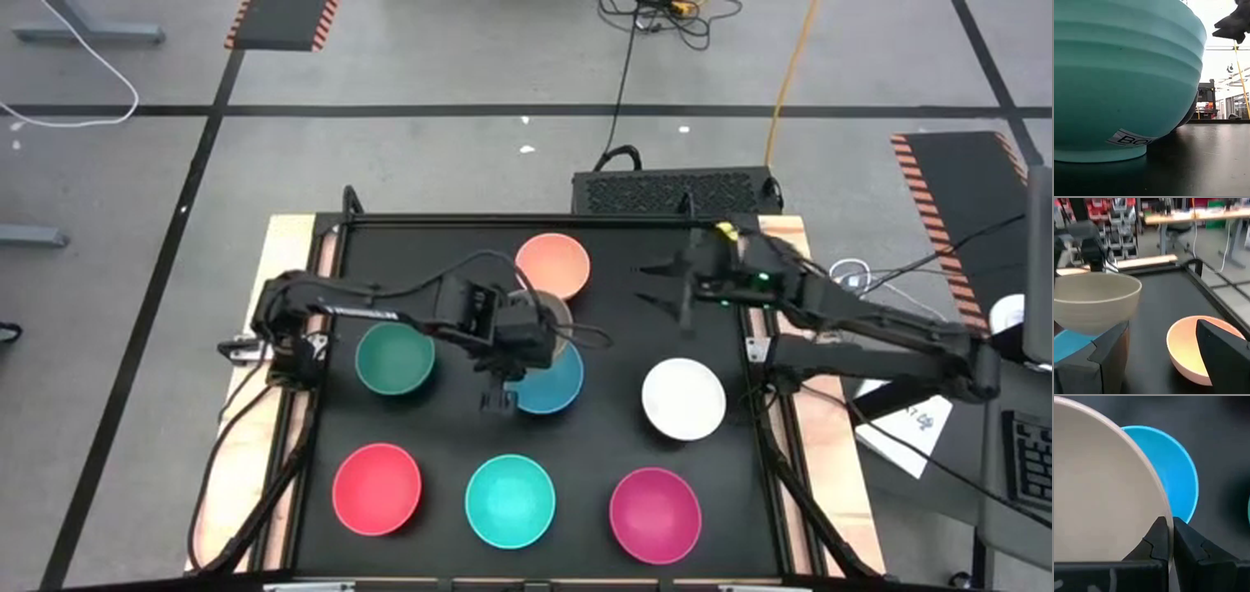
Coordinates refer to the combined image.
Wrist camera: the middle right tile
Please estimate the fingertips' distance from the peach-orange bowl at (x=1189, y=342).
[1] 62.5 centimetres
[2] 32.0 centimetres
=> 2
